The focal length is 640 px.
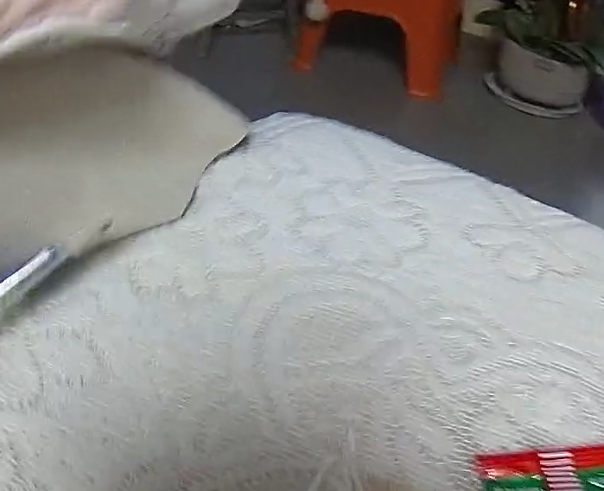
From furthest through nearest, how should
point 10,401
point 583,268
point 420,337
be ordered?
1. point 583,268
2. point 420,337
3. point 10,401

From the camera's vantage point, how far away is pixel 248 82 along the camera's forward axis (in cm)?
164.9

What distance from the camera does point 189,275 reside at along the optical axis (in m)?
0.250

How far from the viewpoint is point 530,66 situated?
5.114 ft

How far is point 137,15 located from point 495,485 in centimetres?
18.4

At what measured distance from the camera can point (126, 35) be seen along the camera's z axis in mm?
193

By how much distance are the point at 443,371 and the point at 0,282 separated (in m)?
0.162

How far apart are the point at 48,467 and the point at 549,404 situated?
0.557 feet

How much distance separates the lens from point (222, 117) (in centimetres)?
28.8

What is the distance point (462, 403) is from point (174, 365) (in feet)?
0.326

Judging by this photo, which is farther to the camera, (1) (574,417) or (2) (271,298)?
(2) (271,298)

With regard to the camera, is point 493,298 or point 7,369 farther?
point 493,298

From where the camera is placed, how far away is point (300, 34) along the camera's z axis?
1.656 metres

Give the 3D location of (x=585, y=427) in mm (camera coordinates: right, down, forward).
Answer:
(98, 61, 202)

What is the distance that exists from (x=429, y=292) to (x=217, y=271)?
8.4cm

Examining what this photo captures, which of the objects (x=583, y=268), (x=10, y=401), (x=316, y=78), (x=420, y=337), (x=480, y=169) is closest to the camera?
(x=10, y=401)

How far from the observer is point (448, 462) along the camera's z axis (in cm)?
19.0

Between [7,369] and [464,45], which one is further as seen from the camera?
[464,45]

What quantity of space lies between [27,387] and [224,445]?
74 millimetres

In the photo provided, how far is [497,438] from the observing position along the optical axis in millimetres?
198

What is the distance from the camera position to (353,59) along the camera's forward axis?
1781 millimetres

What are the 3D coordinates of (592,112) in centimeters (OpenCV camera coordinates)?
(78.6, -39.3, 163.8)

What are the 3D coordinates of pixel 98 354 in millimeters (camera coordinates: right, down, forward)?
(-72, 36, 218)
